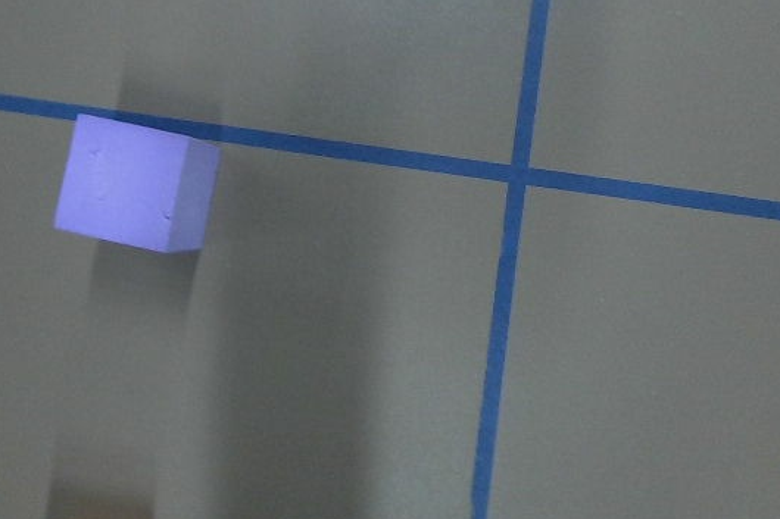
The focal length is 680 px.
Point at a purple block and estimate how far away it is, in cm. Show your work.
Location: (137, 187)
Opposite edges: (65, 170), (209, 201)
Size in the image = sqrt((209 - 65)^2 + (201 - 170)^2) = 147 px
Actual size: about 7.9 cm
Depth = focal length * actual size / size in the image = 680 * 7.9 / 147 = 36.5 cm
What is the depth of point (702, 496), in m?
0.369
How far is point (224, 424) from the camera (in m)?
0.393
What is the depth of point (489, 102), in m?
0.396
